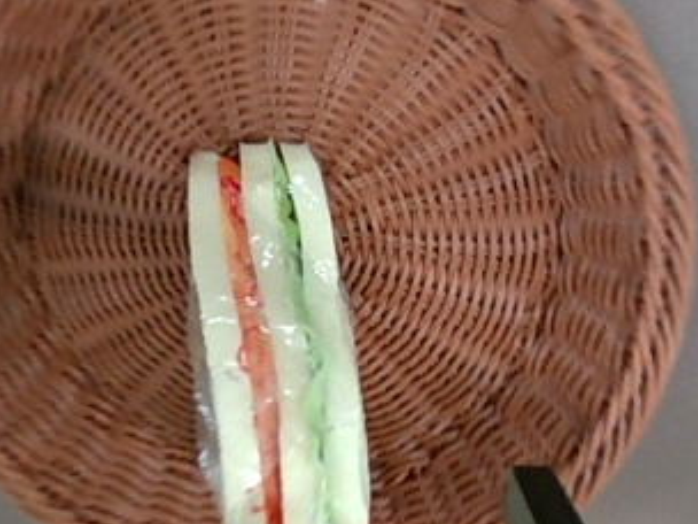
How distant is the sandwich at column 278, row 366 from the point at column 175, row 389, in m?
0.107 metres
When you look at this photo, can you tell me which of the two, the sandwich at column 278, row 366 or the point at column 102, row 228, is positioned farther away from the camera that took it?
the point at column 102, row 228
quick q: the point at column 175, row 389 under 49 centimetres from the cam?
yes
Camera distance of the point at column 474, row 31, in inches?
12.9 inches
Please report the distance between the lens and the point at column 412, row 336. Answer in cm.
36.9 centimetres
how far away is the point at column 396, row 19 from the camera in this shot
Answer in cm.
33.0 centimetres
